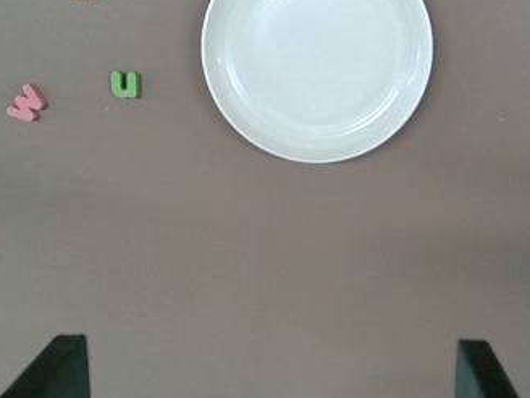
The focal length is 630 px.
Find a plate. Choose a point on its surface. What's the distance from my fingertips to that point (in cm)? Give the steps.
Where the fingertips would meet: at (278, 353), depth ≈ 16.4 cm
Plate: at (317, 41), depth ≈ 55.5 cm
Forward = object depth − fingertip depth = 55.5 − 16.4 = 39.1 cm
Right of the fingertips ≈ 0.9 cm
Down from the fingertips ≈ -13.4 cm
Straight-line distance = √(forward² + right² + down²) = √(39.1² + 0.9² + (-13.4)²) = 41.3 cm
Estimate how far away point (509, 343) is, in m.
0.612
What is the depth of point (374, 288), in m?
0.607
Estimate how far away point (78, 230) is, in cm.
60.9
